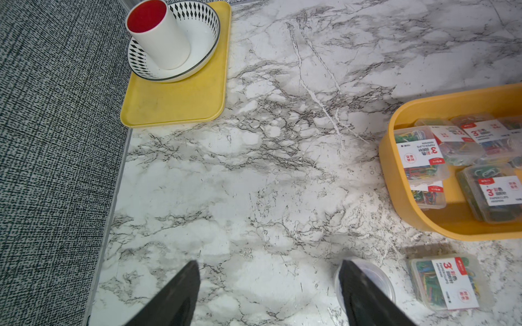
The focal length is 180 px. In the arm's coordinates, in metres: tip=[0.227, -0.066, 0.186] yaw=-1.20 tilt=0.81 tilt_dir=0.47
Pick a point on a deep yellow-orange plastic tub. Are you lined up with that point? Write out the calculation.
Deep yellow-orange plastic tub: pixel (452, 221)
Where the gripper would land if lowered straight down: (280, 247)
Gap right in the image ≈ 0.230 m
Gap up in the image ≈ 0.030 m
Image right, in the arm's axes = (cos(yaw), sin(yaw)) = (cos(-1.20), sin(-1.20)) = (0.362, -0.932)
Image up, in the arm's axes = (-sin(yaw), cos(yaw)) = (0.932, 0.362)
Move = gap right × image right + gap up × image up = 0.230 × (0.362, -0.932) + 0.030 × (0.932, 0.362) = (0.111, -0.204) m
Target = tip + move = (0.227, -0.066) + (0.111, -0.204) = (0.338, -0.270) m
Length of the move = √(0.111² + (-0.204)²) = 0.232 m
Lined up (within 0.02 m)? 0.232 ≥ 0.02, so no
